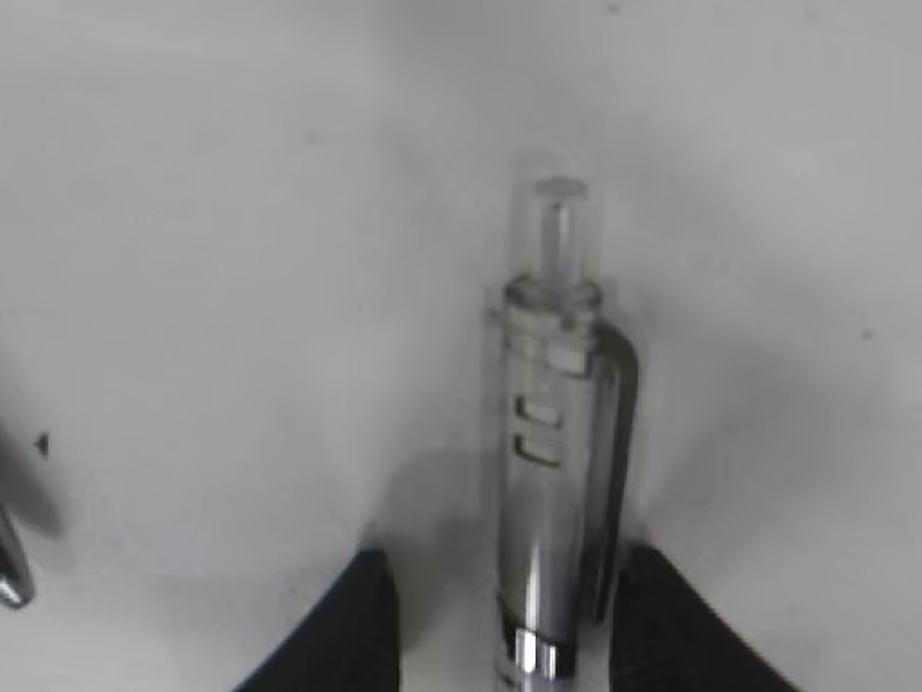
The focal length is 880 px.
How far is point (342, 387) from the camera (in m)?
0.104
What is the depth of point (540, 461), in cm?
10.2
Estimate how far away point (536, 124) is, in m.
0.091
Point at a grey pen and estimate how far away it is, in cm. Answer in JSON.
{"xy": [568, 363], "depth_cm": 9.7}
